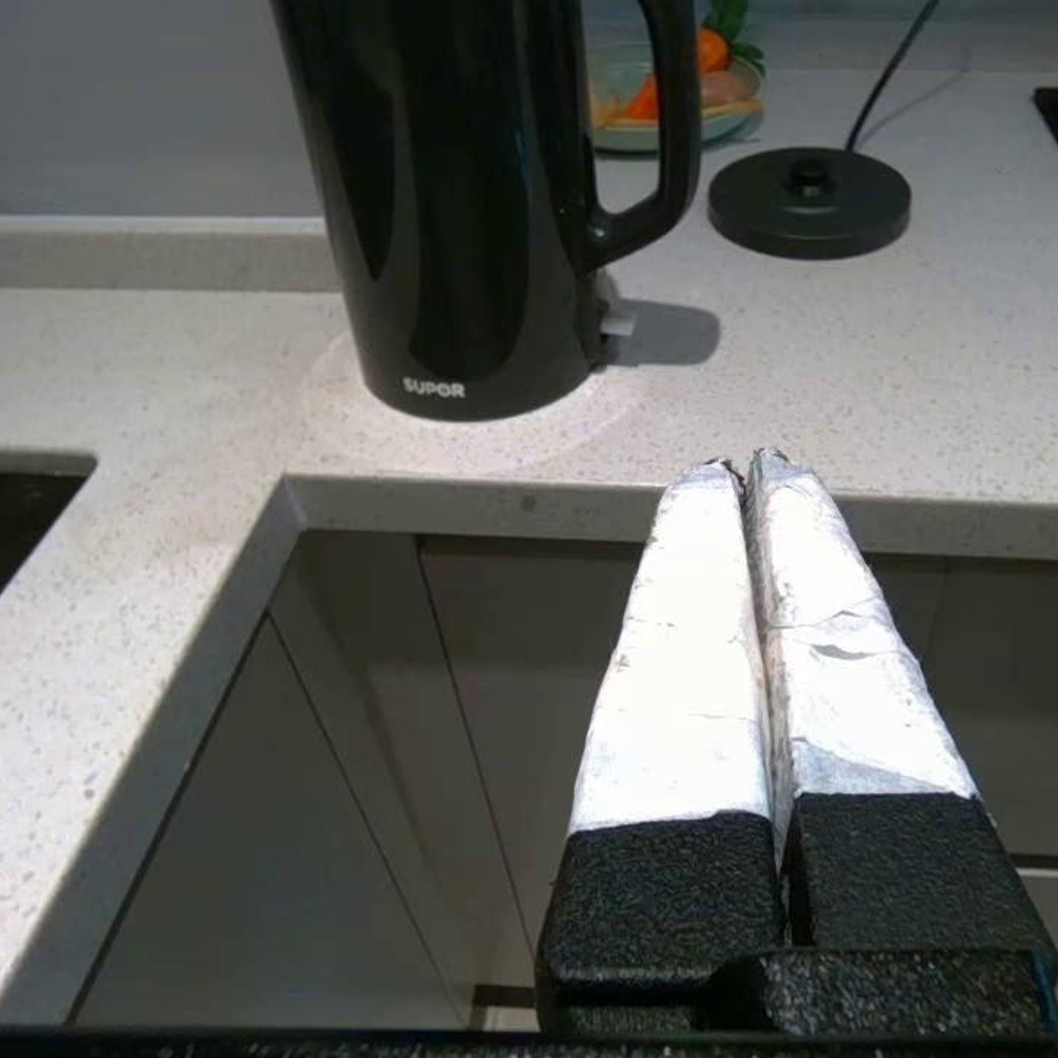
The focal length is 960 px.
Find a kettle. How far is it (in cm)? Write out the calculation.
Pixel: (456, 207)
Endpoints: (324, 211), (685, 211)
Span in the image = 685 - 324 = 361 px
True span ≈ 17.1 cm
Distance from the camera = focal length × true span / span in the image = 960 × 17.1 / 361 = 45.5 cm
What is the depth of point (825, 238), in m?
0.620
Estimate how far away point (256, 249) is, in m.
0.585
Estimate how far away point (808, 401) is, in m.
0.521
